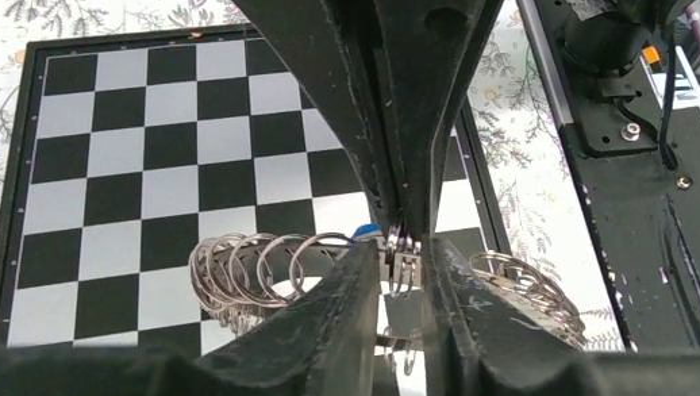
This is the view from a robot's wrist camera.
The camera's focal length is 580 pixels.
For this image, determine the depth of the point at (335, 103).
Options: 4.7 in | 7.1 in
4.7 in
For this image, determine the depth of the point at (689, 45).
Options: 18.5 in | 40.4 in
18.5 in
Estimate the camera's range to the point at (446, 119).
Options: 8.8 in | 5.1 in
5.1 in
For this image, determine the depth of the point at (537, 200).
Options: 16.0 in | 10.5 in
16.0 in
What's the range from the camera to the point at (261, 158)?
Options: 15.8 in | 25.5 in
15.8 in
